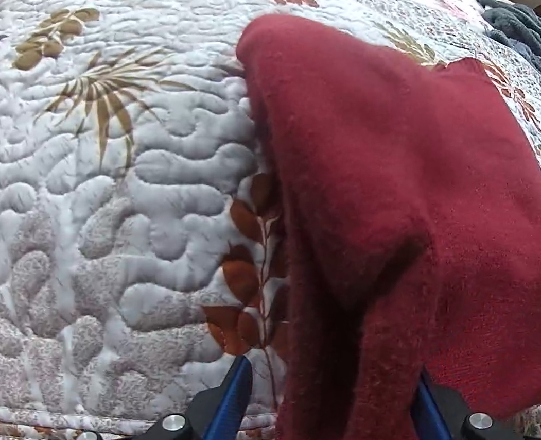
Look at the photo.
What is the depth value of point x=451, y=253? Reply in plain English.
Depth: 11.9 centimetres.
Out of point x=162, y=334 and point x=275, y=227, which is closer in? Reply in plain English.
The closer one is point x=162, y=334.
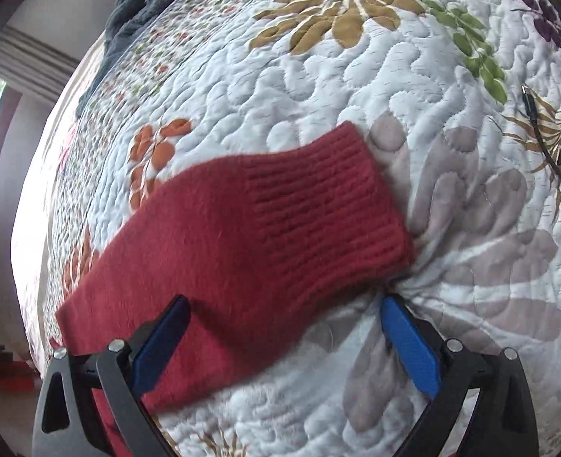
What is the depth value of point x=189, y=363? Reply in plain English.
Depth: 10.2 centimetres.
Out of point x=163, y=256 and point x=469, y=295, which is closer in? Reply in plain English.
The closer one is point x=469, y=295.
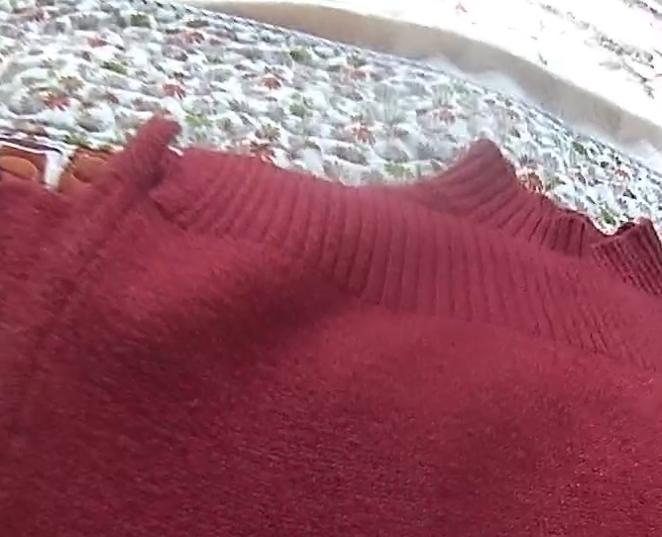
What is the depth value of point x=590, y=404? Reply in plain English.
Depth: 20.0 centimetres.
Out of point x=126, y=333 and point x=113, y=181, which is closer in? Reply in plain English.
The closer one is point x=126, y=333.
